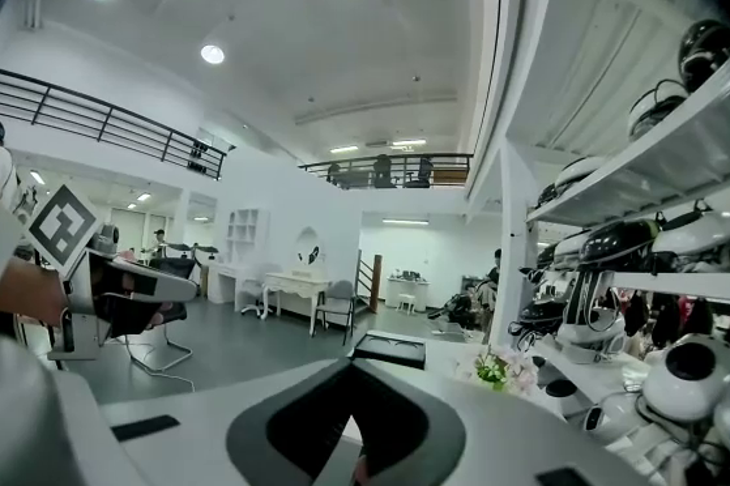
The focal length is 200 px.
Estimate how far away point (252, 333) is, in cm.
244.0
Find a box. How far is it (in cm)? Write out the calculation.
Position in the image: (388, 349)
Edge pixels: (358, 342), (425, 354)
Size in the image = √((425 − 358)² + (354 − 342)²) = 68 px
True size ≈ 24.4 cm
Distance = focal length × true size / size in the image = 200 × 24.4 / 68 = 71.8 cm
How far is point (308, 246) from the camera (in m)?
3.225
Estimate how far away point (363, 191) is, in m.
4.591
